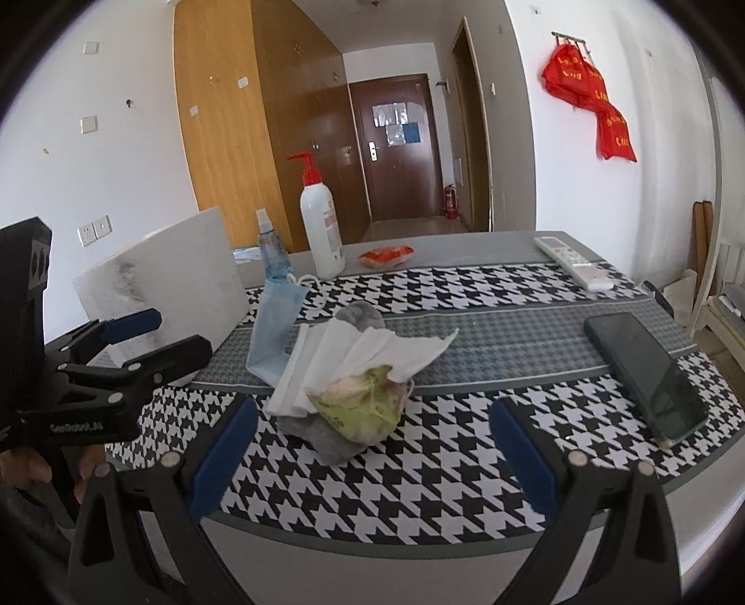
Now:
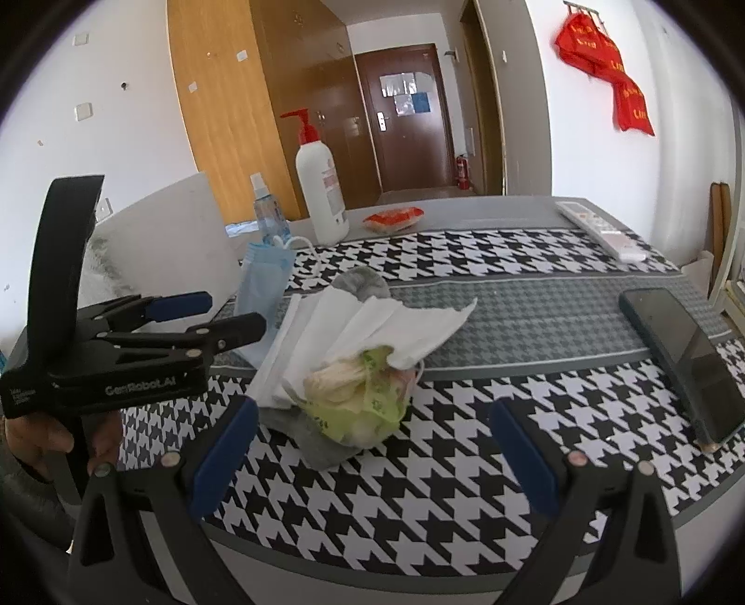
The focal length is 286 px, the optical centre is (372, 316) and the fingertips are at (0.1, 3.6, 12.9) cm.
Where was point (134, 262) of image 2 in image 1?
[158, 287]
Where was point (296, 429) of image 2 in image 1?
[311, 434]
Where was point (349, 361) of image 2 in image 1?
[357, 377]
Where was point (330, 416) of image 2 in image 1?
[346, 416]
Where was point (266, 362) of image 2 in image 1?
[282, 380]
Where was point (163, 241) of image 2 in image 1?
[182, 269]
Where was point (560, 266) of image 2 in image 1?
[533, 298]
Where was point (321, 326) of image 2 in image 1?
[329, 351]
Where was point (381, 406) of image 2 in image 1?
[383, 411]
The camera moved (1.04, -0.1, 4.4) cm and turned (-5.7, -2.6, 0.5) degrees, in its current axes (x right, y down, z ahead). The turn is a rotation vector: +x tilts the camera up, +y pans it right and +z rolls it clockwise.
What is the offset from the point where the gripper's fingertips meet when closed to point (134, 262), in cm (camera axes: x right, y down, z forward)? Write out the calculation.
Same point in image 1: (158, 287)
Lens distortion: too large to triangulate
Depth: about 18.9 cm
Right of the camera: about -21.7 cm
Down from the camera: about -4.9 cm
Offset = (right, down, depth) - fingertips = (-21.7, -4.9, 18.9) - (0.1, 3.6, 12.9) = (-21.8, -8.5, 6.0) cm
Between the fingers? no
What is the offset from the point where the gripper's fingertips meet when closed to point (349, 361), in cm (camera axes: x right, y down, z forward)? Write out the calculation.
Same point in image 1: (357, 377)
Lens distortion: small
With the camera's turn undone = (357, 377) rotated by (5.7, 2.6, -0.5) degrees = (371, 348)
Shift in x = 371 - 349 = 22 px
Pixels from centre = 371 - 372 = -1 px
Depth = (focal length * move right - pixels from centre * move ahead) / shift = (286 * 1.04 - (-1) * 4.4) / 22 = (297.44 - (-4.4)) / 22 = 301.84 / 22 = 13.7 cm
Right of the camera = (x - centre x) * depth / focal length = (349 - 372) * 13.7 / 286 = -1.1 cm
Down from the camera = (y - centre y) * depth / focal length = (361 - 316) * 13.7 / 286 = 2.2 cm
Offset = (right, down, depth) - fingertips = (-1.1, 2.2, 13.7) - (0.1, 3.6, 12.9) = (-1.2, -1.4, 0.8) cm
Between the fingers? maybe
